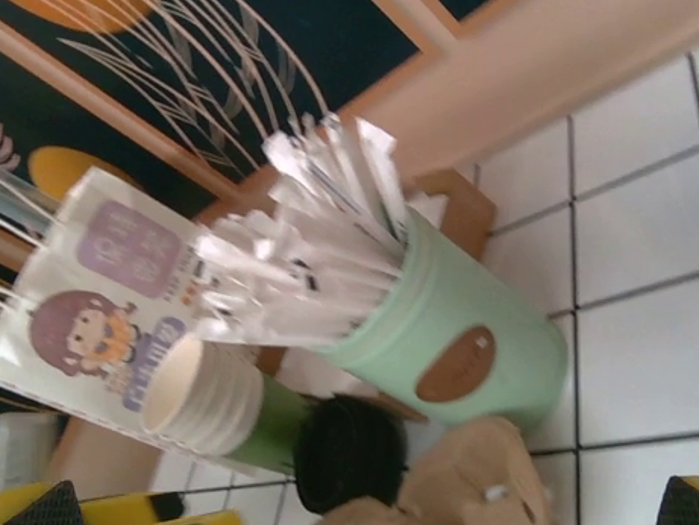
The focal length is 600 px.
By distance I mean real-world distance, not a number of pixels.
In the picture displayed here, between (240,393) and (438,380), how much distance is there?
0.664ft

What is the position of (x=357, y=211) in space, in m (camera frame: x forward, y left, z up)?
(0.329, -0.004, 0.027)

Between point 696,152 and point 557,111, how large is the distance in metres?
0.16

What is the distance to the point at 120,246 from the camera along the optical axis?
0.56 metres

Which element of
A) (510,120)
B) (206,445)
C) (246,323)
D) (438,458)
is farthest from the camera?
(510,120)

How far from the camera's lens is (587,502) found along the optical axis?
1.105 ft

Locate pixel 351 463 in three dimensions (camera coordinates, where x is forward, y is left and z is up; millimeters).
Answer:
(440, -1, -150)

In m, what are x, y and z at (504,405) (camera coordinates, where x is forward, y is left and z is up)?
(0.370, -0.097, -0.090)

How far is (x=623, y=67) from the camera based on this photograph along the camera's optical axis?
1.674ft

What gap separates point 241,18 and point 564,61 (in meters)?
0.29

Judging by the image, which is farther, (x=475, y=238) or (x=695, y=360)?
(x=475, y=238)

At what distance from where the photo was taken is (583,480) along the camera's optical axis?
34.6cm

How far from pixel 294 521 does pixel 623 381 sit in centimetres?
31.3

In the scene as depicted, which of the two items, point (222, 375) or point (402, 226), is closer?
point (402, 226)

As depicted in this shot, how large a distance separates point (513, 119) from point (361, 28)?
0.17m

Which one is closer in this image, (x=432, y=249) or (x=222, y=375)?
(x=432, y=249)

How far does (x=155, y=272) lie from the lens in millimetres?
570

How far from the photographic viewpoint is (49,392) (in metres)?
0.50

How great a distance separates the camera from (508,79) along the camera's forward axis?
0.55 metres

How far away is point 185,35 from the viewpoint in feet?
1.93

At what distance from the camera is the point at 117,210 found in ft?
1.85

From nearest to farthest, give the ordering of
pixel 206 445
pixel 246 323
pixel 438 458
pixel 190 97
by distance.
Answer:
pixel 246 323
pixel 438 458
pixel 206 445
pixel 190 97

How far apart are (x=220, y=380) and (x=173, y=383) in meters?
0.05
